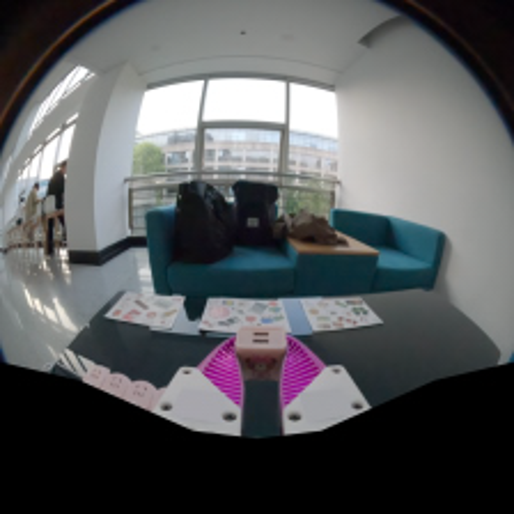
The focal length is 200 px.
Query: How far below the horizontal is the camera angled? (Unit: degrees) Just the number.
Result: 18
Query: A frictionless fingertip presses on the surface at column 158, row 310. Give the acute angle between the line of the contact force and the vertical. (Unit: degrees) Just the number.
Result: 1
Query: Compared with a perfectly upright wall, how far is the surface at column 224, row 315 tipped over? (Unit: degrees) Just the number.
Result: 89
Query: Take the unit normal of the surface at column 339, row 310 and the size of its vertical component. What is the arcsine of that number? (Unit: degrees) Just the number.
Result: 89
